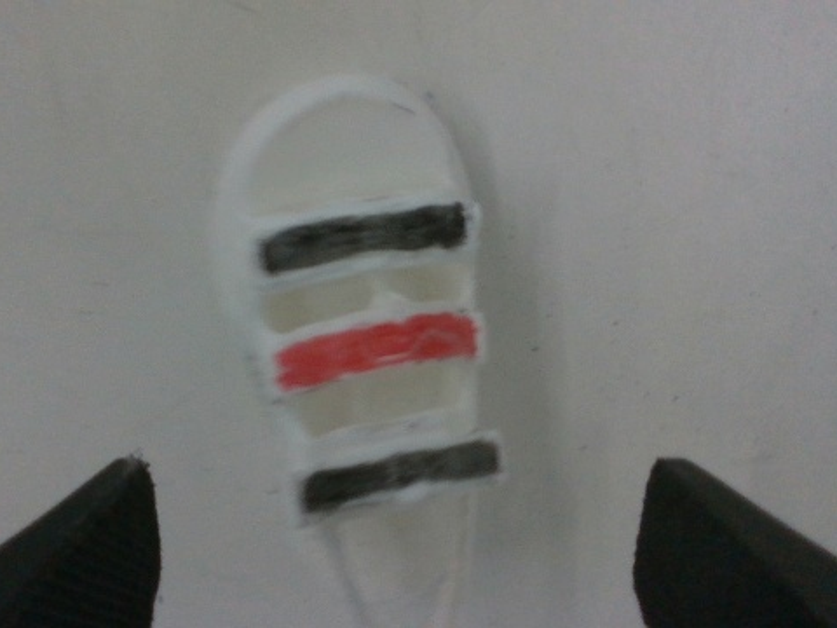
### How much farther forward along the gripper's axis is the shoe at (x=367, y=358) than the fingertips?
3.1 cm forward.

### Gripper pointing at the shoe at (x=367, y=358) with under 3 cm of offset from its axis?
yes

